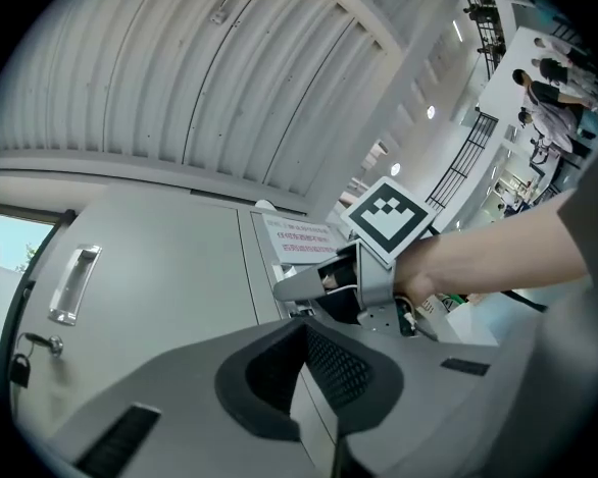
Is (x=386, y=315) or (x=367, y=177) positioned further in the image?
(x=367, y=177)

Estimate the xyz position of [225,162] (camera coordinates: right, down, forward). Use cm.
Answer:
(-62.2, -64.1, 114.8)

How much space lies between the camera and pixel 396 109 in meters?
1.003

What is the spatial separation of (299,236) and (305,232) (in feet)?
0.107

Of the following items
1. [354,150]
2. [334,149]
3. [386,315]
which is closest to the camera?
[386,315]

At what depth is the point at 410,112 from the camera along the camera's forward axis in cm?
367.4

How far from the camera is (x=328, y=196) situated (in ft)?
4.890

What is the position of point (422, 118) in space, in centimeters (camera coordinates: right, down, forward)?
(461.5, -452.1, 389.0)

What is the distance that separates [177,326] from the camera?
119 mm

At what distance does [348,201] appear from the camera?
4756mm

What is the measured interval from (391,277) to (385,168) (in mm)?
6595

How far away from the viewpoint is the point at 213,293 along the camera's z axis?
0.167 meters

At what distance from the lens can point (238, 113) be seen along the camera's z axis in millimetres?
924

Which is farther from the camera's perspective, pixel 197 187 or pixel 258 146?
pixel 258 146

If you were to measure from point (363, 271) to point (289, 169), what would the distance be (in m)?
1.473

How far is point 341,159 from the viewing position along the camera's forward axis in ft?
4.203

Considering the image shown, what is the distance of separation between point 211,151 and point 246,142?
28.9 centimetres

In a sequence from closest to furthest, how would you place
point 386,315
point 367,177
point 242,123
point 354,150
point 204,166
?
point 386,315, point 242,123, point 204,166, point 354,150, point 367,177

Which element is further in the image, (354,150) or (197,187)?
(354,150)

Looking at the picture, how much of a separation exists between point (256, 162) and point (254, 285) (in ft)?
4.337

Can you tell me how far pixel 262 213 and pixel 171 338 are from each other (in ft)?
0.968

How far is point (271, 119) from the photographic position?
104.3 centimetres

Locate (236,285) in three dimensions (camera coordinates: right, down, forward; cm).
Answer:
(-8.2, 6.1, 18.9)
